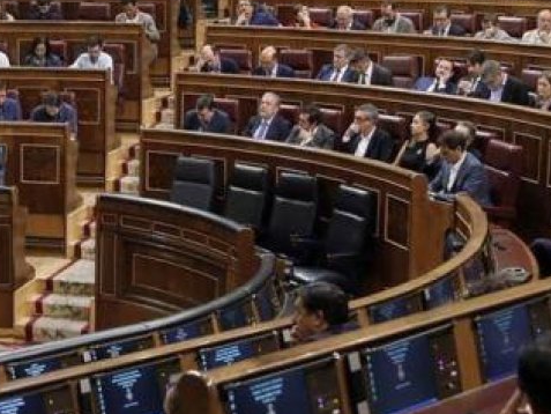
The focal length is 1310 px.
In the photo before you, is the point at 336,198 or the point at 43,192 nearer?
the point at 336,198

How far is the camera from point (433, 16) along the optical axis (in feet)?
37.3

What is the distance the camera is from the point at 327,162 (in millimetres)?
8009

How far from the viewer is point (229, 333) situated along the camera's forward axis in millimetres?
4493

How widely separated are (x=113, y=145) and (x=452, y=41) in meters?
2.82

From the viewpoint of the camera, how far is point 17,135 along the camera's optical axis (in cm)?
927

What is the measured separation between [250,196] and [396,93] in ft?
4.55

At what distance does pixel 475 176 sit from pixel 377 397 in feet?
13.7

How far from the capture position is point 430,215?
708 cm

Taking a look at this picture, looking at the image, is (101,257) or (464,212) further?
(101,257)

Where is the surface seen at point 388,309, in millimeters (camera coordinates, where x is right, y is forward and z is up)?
(415, 4800, -375)

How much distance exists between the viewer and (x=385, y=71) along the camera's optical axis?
31.8 feet

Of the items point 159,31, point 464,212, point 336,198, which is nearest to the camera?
point 464,212

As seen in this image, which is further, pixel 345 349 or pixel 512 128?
pixel 512 128

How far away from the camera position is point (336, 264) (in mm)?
7524

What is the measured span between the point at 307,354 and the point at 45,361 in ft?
6.03

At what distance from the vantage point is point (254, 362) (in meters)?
3.24

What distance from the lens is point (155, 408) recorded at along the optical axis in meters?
4.13

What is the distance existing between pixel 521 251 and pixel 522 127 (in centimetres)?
179

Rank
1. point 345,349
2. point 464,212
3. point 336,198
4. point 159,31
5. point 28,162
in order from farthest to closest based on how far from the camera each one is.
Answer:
1. point 159,31
2. point 28,162
3. point 336,198
4. point 464,212
5. point 345,349

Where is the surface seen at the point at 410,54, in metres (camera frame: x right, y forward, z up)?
(1.06, 10.33, 1.19)

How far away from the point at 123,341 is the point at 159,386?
976 millimetres

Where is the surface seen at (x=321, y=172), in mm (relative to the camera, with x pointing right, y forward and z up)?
(284, 8063, 209)
